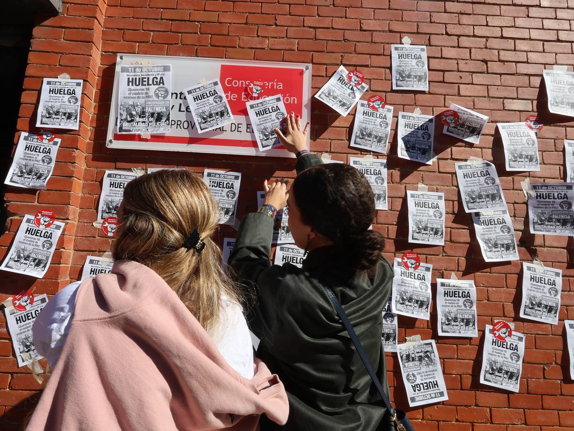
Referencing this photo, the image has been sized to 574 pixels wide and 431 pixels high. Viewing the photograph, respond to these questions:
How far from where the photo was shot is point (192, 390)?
3.71ft

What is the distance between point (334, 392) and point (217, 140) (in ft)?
6.15

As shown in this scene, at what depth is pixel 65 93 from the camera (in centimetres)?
271

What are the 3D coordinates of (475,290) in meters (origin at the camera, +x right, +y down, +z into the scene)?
(1.30, 0.52, 2.82)

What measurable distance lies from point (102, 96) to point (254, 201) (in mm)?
1375

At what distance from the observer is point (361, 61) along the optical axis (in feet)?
9.76

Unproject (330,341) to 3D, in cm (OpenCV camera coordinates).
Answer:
(17, 50, 160)

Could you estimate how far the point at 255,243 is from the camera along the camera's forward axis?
1.96 metres

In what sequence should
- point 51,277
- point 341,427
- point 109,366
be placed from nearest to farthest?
point 109,366 < point 341,427 < point 51,277

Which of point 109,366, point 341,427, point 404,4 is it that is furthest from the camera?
point 404,4

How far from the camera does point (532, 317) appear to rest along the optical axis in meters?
2.82

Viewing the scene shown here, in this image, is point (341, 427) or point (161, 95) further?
point (161, 95)

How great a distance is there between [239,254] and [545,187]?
234 cm

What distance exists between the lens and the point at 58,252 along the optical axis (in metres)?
2.59

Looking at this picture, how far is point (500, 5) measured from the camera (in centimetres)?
312

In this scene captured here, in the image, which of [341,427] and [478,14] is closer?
[341,427]

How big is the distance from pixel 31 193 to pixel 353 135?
7.50 feet

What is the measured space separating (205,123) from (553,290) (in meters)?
2.69

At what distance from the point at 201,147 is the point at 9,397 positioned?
2.06 metres

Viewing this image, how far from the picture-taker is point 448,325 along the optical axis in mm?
2788

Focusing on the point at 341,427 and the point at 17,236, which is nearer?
the point at 341,427

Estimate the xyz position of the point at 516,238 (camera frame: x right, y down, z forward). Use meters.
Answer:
(1.61, 0.16, 2.88)

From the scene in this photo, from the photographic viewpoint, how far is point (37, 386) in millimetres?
2499
